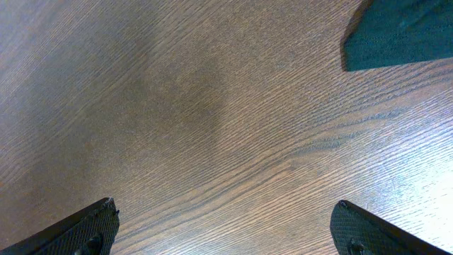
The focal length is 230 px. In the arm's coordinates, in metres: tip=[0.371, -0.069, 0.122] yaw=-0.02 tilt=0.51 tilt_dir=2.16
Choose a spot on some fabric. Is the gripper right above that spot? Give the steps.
Fabric: pixel (403, 34)
Where the gripper would land: (266, 160)
Error right in the picture ≈ 0.109 m
Error up in the picture ≈ 0.108 m
Picture right, in the arm's axes = (cos(yaw), sin(yaw)) = (cos(-0.02), sin(-0.02)) = (1.000, -0.020)
Picture up, in the arm's axes = (-sin(yaw), cos(yaw)) = (0.020, 1.000)
Move = error right × picture right + error up × picture up = 0.109 × (1.000, -0.020) + 0.108 × (0.020, 1.000) = (0.111, 0.106) m
New position = tip + move = (0.371, -0.069) + (0.111, 0.106) = (0.482, 0.037) m
Distance to move = √(0.111² + 0.106²) = 0.153 m
Lined up (within 0.02 m)? 0.153 ≥ 0.02, so no
